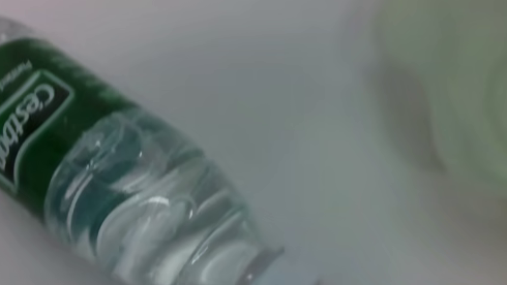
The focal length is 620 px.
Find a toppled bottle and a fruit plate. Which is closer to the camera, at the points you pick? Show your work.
Toppled bottle: at (109, 180), depth ≈ 22.3 cm
Fruit plate: at (502, 76), depth ≈ 31.9 cm
Compare the depths: 22.3 < 31.9
Closer: toppled bottle
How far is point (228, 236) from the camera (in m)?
0.225
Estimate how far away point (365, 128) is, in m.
0.309
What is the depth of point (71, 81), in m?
0.238
